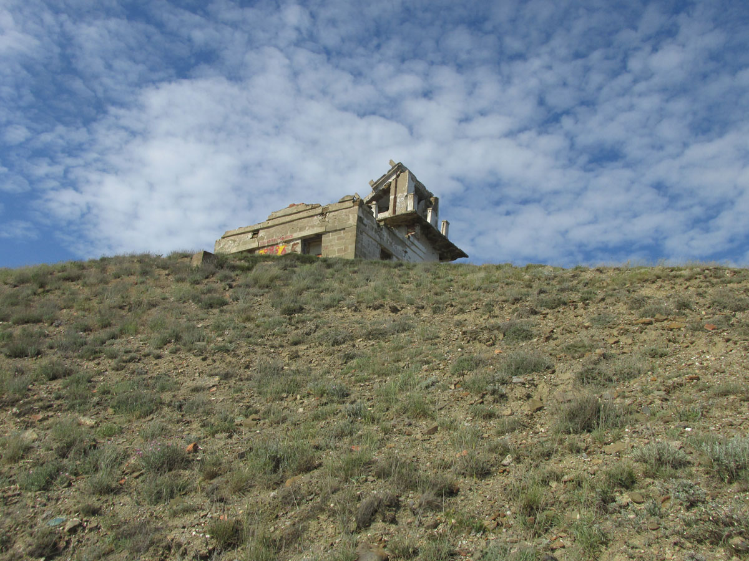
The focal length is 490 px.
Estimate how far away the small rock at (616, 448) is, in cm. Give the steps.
Opposite edges: (604, 451), (627, 444)
Actual size ~ 29.7 cm
Size in pixels = sqrt((627 - 604)**2 + (451 - 444)**2) = 24 px
Distance = focal length * actual size / size in pixels = 490 * 29.7 / 24 = 606.4 cm
